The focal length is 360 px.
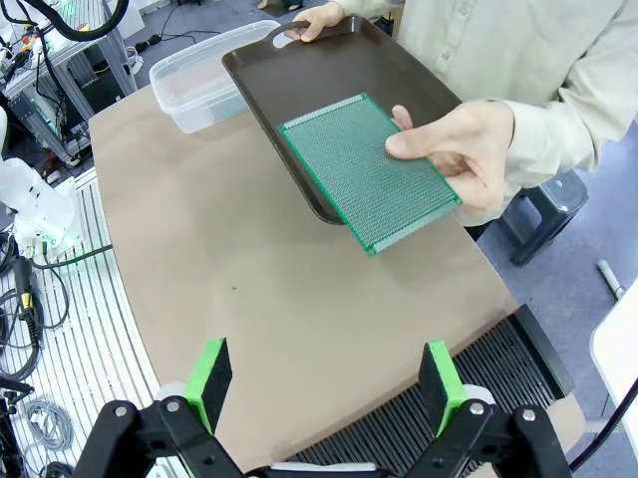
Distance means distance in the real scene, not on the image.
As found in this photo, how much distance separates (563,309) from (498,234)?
0.487 m

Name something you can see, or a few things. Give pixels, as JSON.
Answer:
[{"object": "PCB", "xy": [369, 174]}]

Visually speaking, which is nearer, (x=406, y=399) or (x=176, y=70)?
(x=406, y=399)

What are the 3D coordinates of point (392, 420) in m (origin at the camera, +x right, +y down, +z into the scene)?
(0.108, 0.257, 0.478)

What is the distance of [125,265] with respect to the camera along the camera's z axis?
60.5 centimetres

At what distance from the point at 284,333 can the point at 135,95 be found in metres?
0.716

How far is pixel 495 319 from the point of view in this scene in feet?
1.826

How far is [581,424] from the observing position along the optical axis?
1.536ft

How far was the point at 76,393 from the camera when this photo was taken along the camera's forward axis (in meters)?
0.627

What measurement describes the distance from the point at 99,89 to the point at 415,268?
85.70 inches

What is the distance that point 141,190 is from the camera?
2.190 feet

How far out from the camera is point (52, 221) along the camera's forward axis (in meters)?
0.716

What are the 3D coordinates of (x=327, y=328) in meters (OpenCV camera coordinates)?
(0.013, 0.129, 0.559)

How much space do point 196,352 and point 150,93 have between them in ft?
2.149

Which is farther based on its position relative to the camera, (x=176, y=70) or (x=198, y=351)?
(x=176, y=70)

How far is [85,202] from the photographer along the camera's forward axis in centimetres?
82.2

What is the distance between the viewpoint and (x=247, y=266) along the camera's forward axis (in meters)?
0.601

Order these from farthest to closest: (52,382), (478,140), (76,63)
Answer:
(76,63), (52,382), (478,140)
